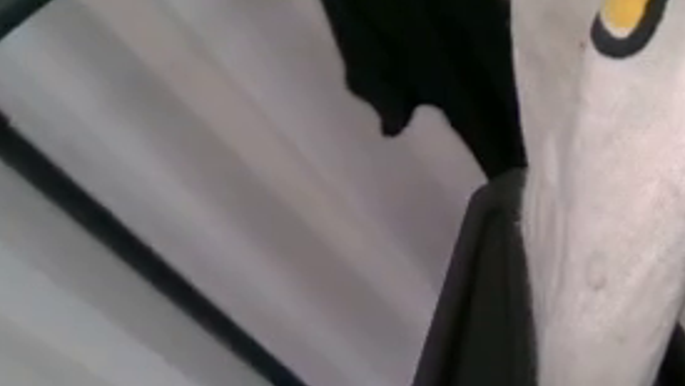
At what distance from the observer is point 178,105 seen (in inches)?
41.95

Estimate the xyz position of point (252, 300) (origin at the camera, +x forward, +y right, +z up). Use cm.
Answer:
(125.7, -13.0, -16.3)

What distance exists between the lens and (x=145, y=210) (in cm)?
112.2

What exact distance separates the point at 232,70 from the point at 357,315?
471mm

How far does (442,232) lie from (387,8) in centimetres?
67.3

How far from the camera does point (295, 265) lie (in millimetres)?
1244

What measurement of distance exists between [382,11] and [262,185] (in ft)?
1.73

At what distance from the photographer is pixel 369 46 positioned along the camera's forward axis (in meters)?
0.72

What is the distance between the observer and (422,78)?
72.1cm

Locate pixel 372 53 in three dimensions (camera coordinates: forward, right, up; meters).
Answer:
(0.729, 0.030, 0.124)

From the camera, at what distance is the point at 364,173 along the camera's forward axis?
47.54 inches

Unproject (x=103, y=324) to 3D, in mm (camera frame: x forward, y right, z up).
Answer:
(1146, -316, -180)

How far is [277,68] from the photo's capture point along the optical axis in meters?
1.08

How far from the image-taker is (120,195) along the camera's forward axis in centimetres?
109.5

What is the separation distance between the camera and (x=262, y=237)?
1206 mm

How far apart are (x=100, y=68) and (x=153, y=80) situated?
0.06 metres
